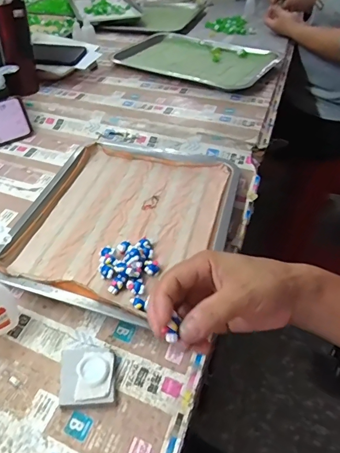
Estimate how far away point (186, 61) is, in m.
0.915
